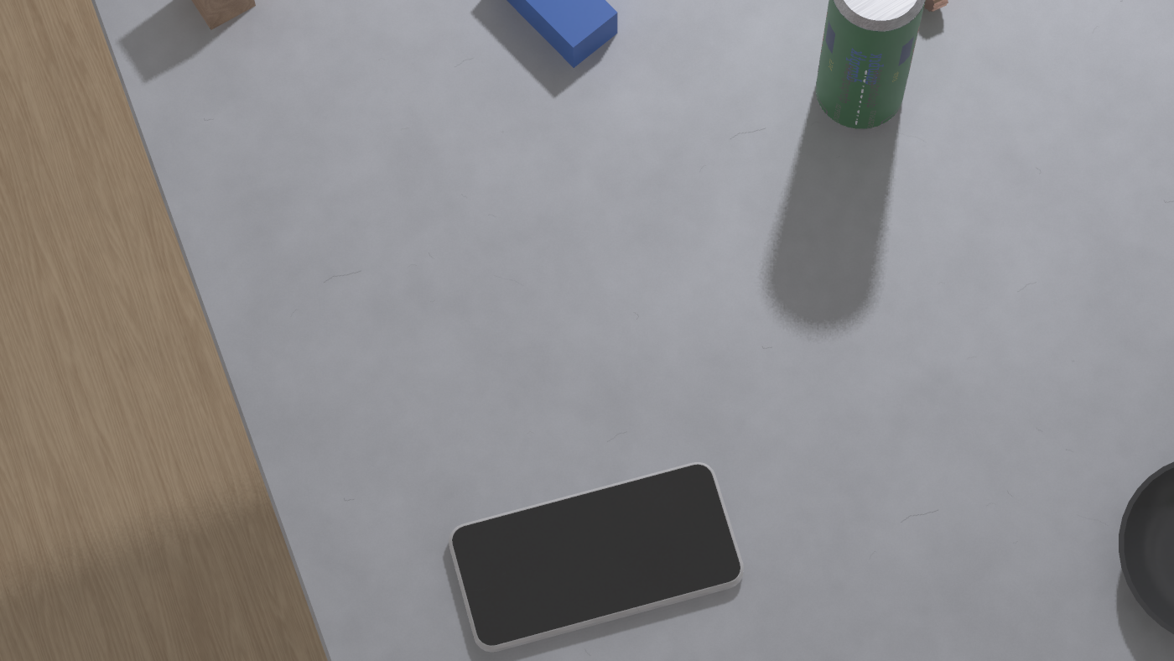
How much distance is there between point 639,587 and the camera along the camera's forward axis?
1.529 metres

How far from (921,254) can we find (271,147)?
0.392 metres

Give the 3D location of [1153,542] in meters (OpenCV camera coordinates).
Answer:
(0.318, 0.119, 1.539)

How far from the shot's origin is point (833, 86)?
1601 mm

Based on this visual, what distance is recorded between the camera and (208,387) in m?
2.407

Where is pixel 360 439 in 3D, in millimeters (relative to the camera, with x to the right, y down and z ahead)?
(-130, 62, 1571)

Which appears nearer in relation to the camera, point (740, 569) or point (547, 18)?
point (740, 569)

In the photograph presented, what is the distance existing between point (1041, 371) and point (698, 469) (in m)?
0.209

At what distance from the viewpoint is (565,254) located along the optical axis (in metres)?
1.612

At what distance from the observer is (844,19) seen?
1.526m

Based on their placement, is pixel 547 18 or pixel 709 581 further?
pixel 547 18

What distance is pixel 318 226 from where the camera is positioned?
1620 mm

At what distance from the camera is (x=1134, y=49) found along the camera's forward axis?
1.659 m

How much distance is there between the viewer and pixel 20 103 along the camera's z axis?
2.510m

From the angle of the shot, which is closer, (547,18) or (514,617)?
(514,617)

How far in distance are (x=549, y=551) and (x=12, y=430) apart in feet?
3.225

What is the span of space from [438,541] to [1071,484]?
14.19 inches
